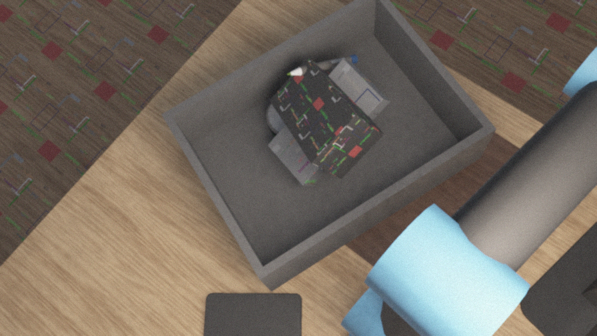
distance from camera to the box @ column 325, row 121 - 84 centimeters
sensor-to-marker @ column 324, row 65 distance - 92 centimeters
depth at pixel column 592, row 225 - 92 centimeters
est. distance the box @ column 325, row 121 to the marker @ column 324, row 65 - 12 centimeters
